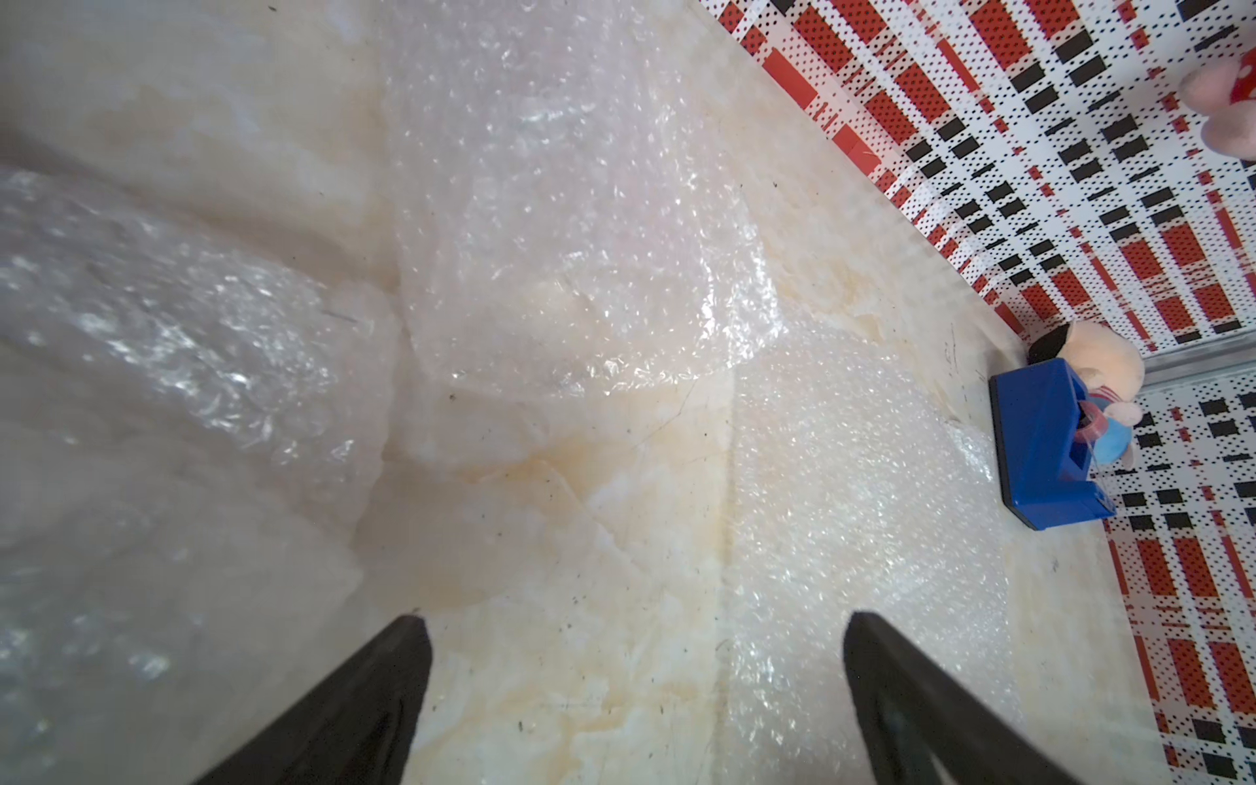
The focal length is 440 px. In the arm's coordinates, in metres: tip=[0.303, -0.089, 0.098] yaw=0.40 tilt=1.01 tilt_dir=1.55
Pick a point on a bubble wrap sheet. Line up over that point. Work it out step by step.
Bubble wrap sheet: at (865, 524)
Where the gripper would land: (506, 620)
Offset right in the image ≈ 0.231 m
Offset up in the image ≈ 0.047 m
Image right, in the arm's axes = (cos(yaw), sin(yaw)) = (cos(0.40), sin(0.40)) = (0.921, 0.389)
Image up, in the arm's axes = (-sin(yaw), cos(yaw)) = (-0.389, 0.921)
Move = offset right × image right + offset up × image up = 0.231 × (0.921, 0.389) + 0.047 × (-0.389, 0.921) = (0.194, 0.133) m
New position = tip + move = (0.303, -0.089) + (0.194, 0.133) = (0.497, 0.044) m
Length of the move = √(0.194² + 0.133²) = 0.235 m
Lined up already (within 0.02 m)? 0.235 ≥ 0.02, so no
